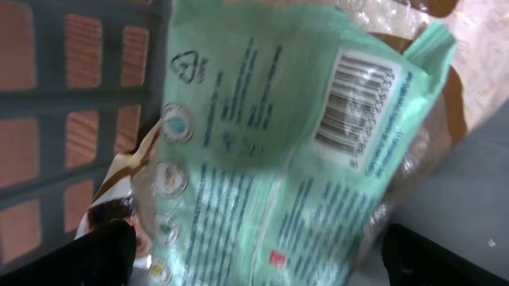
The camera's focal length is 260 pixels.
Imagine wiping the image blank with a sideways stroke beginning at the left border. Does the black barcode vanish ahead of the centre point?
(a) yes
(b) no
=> (b) no
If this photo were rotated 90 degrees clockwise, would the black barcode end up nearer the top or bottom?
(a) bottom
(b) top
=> (a) bottom
